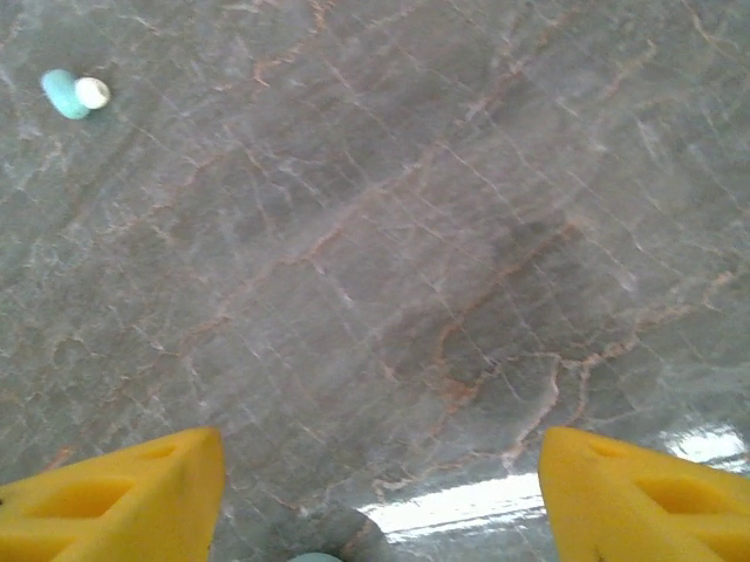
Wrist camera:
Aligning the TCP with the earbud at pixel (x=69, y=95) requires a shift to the left.
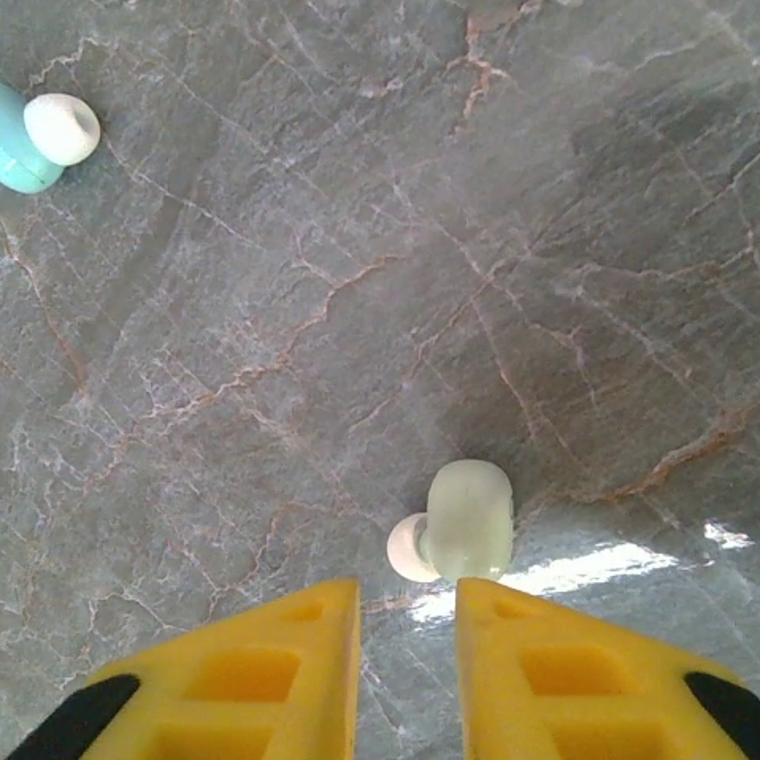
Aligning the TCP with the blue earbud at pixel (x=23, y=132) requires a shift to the left.
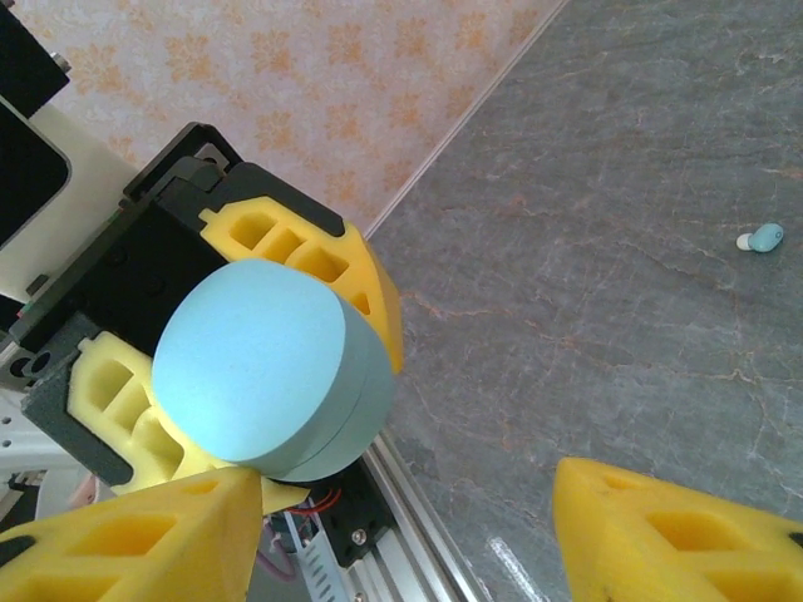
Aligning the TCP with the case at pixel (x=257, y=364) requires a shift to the left.
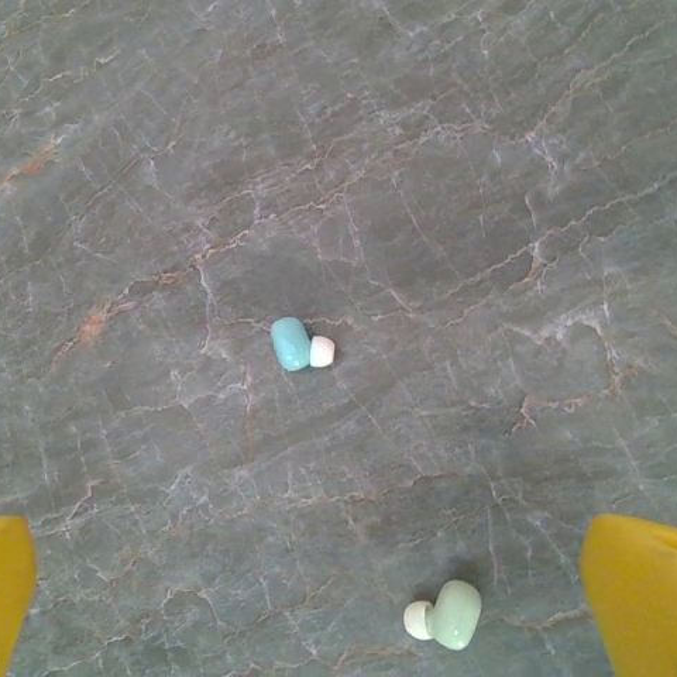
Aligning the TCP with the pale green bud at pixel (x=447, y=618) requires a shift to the right.
